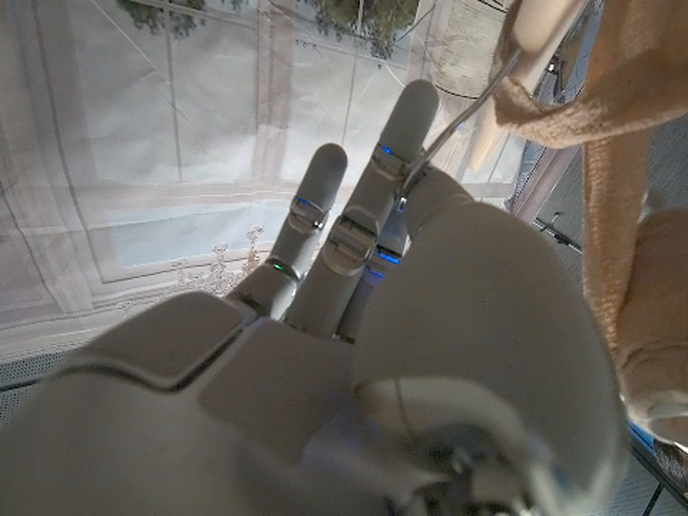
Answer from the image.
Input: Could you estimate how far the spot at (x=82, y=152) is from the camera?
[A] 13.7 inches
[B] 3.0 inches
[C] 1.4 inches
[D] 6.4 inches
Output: A
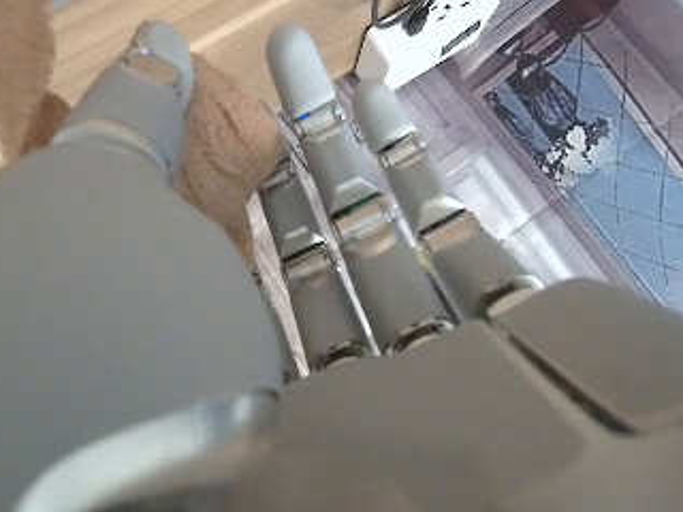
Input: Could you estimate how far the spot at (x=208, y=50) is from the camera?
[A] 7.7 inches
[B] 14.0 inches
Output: B
